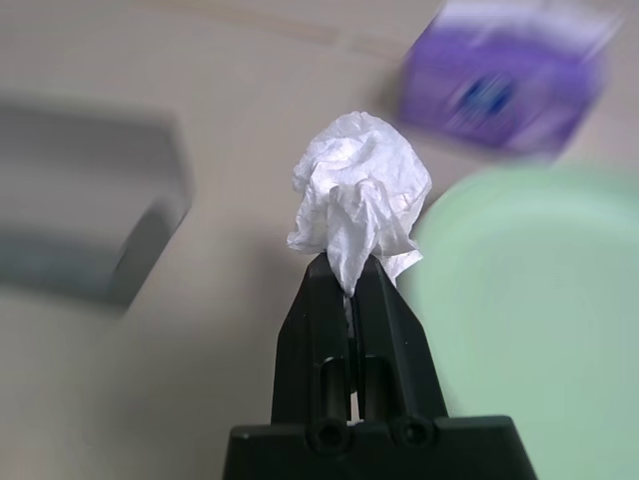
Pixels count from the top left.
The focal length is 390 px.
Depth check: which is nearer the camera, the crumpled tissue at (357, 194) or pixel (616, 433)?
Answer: crumpled tissue at (357, 194)
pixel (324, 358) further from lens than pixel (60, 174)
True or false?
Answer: False
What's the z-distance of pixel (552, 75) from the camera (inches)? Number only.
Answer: 9.4
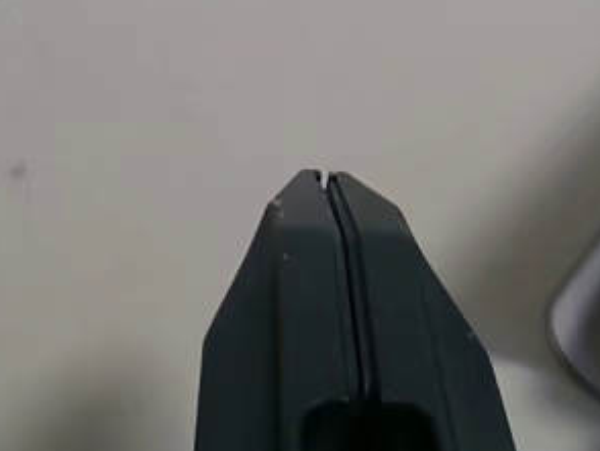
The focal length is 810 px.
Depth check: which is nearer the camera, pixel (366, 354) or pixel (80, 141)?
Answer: pixel (366, 354)
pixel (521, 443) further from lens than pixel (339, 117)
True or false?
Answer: False
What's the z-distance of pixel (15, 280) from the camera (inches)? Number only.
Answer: 6.8
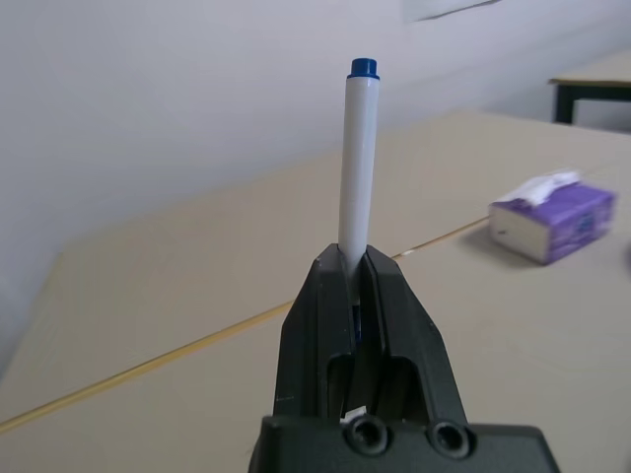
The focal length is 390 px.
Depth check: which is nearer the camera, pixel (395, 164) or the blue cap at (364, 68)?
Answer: blue cap at (364, 68)
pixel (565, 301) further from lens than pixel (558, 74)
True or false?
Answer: False
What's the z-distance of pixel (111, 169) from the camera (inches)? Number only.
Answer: 33.4
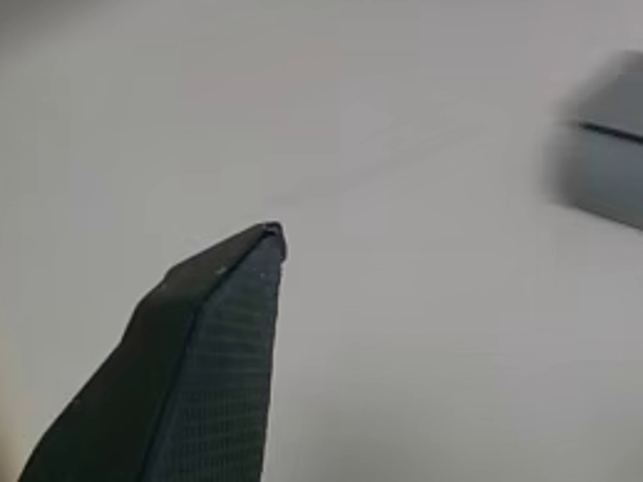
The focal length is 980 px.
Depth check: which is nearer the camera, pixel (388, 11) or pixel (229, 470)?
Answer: pixel (229, 470)
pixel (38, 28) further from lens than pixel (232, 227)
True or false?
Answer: True
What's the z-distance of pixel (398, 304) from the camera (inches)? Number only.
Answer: 10.5
